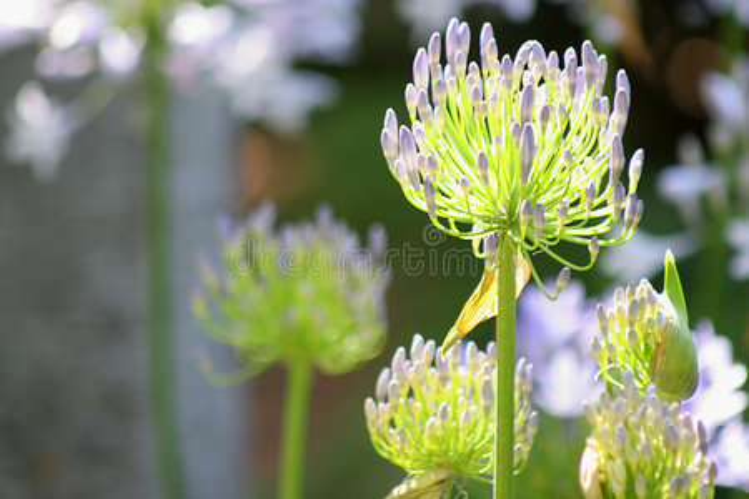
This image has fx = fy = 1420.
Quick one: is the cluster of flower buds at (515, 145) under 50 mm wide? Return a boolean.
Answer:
false
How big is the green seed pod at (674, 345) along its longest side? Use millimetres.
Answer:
61 mm
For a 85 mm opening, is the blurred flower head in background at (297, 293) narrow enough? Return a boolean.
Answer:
false
